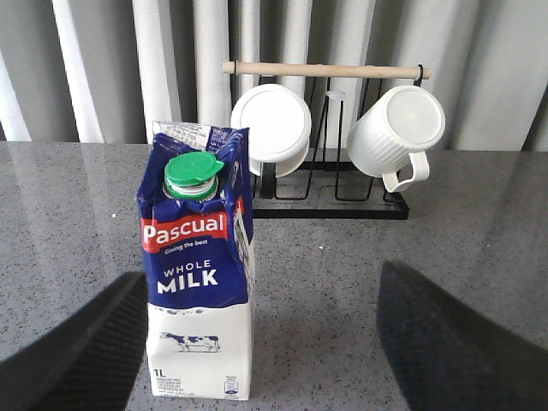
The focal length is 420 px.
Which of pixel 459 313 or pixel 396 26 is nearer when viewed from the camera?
pixel 459 313

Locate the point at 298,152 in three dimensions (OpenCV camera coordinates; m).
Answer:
(0.025, -0.036, 0.445)

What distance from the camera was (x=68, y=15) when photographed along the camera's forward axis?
568 millimetres

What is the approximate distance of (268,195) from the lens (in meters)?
0.474

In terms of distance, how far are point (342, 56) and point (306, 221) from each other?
0.266m

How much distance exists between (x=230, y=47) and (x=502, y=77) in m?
0.429

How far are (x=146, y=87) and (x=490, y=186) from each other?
53.3cm

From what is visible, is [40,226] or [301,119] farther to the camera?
[40,226]

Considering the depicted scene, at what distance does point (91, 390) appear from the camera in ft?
0.251

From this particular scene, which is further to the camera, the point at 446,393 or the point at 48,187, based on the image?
the point at 48,187

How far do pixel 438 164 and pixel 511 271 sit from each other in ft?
0.813

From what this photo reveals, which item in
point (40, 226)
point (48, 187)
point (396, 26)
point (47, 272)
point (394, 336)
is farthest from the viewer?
point (396, 26)

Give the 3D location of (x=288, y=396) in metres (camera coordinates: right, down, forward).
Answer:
(0.011, 0.164, 0.330)

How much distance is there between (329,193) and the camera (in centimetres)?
57.5

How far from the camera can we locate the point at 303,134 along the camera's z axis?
437mm

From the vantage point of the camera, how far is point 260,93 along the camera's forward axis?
0.446m

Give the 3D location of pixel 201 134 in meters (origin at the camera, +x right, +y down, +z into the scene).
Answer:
(-0.048, -0.034, 0.275)

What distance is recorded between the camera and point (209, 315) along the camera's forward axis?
26.5 cm

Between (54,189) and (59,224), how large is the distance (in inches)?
3.31

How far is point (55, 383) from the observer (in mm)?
66

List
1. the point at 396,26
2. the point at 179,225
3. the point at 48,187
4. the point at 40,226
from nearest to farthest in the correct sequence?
the point at 179,225, the point at 40,226, the point at 48,187, the point at 396,26

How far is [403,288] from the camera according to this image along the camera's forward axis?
96mm

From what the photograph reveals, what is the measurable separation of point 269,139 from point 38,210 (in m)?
0.305
